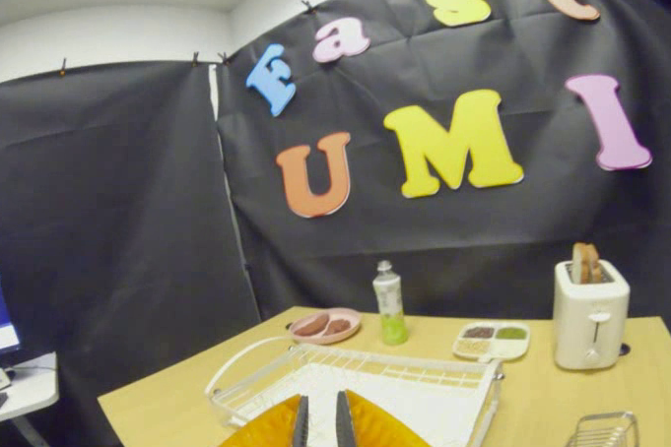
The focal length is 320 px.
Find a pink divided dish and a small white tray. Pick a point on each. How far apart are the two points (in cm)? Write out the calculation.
Pink divided dish: at (325, 326), depth: about 88.2 cm
Small white tray: at (492, 340), depth: about 61.3 cm
Offset across the image: about 36.5 cm
Depth offset = 88.2 - 61.3 = 26.9 cm
Total distance = sqrt(offset across the image^2 + depth offset^2) = sqrt(36.5^2 + 26.9^2) = 45.3 cm
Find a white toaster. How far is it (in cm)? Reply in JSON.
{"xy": [590, 313], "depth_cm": 36.5}
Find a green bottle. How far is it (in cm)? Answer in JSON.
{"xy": [389, 303], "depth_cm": 68.9}
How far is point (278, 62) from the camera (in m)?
0.95
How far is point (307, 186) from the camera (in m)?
1.05
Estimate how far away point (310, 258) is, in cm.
112.0
